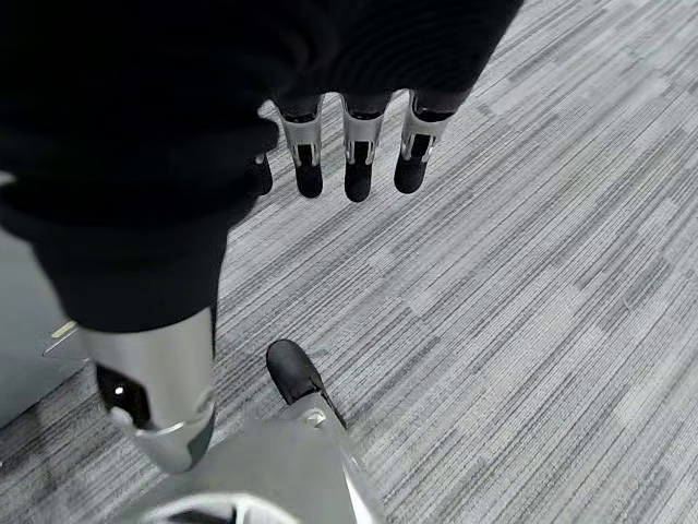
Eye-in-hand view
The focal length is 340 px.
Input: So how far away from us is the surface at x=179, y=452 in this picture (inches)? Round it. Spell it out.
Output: Five inches
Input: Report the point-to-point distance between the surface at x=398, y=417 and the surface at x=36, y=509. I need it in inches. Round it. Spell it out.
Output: Twenty-one inches
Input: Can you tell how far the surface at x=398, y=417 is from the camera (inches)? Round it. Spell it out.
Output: Twenty-one inches
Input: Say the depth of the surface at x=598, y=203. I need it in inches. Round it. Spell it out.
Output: Twenty-five inches
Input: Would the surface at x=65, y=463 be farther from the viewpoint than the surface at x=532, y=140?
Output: Nope
